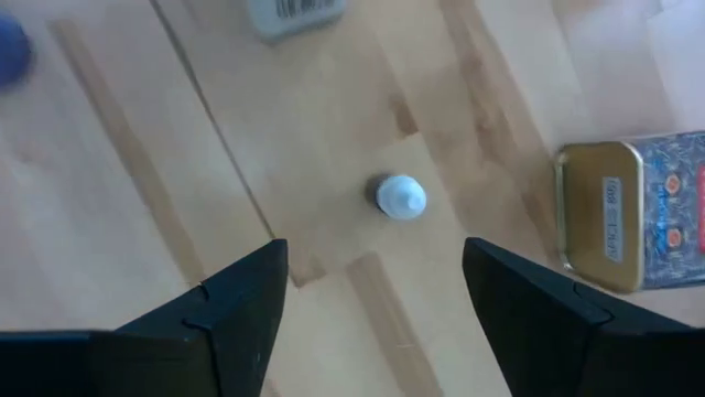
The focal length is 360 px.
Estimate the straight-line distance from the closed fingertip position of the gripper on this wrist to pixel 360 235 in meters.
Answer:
0.067

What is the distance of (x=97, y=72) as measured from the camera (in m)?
0.156

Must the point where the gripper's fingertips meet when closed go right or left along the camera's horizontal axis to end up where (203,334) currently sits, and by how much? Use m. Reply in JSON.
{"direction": "left", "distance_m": 0.034}

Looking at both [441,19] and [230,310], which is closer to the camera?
[230,310]

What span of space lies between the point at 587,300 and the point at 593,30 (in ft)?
0.568

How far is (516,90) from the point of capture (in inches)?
7.06

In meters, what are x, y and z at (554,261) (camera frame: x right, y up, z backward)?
(0.108, -0.034, -0.189)

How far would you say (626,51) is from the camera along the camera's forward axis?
0.185 meters

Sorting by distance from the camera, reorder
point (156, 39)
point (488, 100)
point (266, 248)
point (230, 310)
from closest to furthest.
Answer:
1. point (230, 310)
2. point (266, 248)
3. point (156, 39)
4. point (488, 100)

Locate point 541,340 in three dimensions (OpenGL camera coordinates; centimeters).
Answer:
(3.9, -2.9, -7.3)

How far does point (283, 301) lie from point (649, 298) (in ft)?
0.698

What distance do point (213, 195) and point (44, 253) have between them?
3.10 inches

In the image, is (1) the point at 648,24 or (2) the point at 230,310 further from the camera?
(1) the point at 648,24

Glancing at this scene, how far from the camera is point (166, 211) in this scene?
0.538ft

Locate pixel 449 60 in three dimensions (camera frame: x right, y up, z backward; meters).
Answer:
(0.048, 0.067, -0.174)

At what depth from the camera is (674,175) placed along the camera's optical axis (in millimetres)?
144

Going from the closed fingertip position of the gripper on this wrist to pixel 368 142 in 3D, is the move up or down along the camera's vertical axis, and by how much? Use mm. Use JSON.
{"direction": "up", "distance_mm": 45}

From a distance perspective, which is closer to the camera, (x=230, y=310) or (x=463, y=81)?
(x=230, y=310)

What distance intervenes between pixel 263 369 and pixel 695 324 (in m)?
0.250

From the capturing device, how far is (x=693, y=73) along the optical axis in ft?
0.623

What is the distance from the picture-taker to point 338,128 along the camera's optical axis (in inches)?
6.71

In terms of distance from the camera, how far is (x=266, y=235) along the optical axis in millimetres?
170

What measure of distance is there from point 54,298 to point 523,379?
192mm

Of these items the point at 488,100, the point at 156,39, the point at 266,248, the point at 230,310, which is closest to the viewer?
the point at 230,310

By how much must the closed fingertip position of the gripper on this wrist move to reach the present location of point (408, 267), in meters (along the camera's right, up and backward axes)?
(0.018, -0.016, -0.071)

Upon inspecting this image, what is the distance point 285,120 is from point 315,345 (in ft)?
0.363

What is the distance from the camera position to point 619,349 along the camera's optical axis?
0.055m
